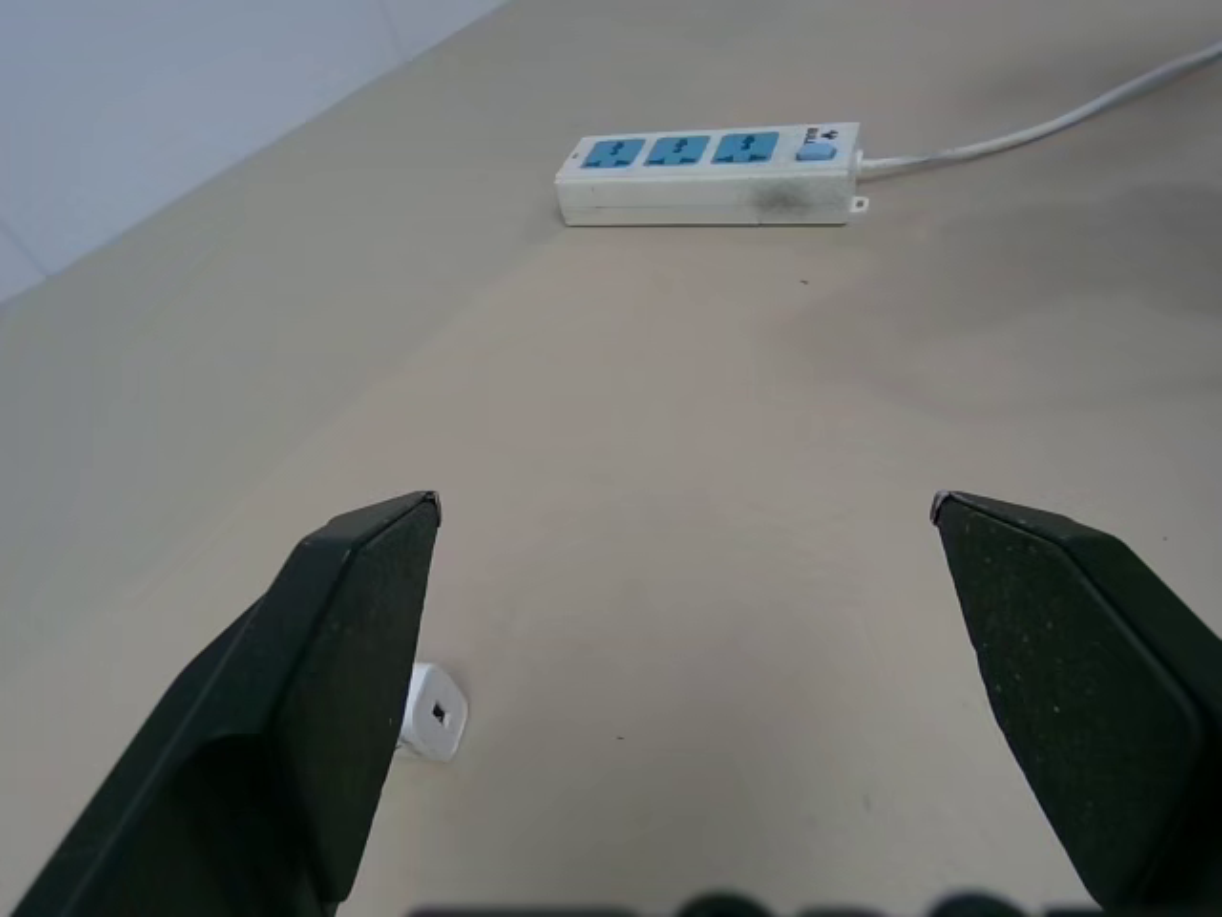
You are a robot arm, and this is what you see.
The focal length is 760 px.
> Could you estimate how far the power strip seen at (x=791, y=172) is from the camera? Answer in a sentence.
Along the camera's viewing axis, the power strip seen at (x=791, y=172) is 38.4 centimeters out.
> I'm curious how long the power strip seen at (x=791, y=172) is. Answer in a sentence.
The span of the power strip seen at (x=791, y=172) along its longest direction is 16.5 centimeters.
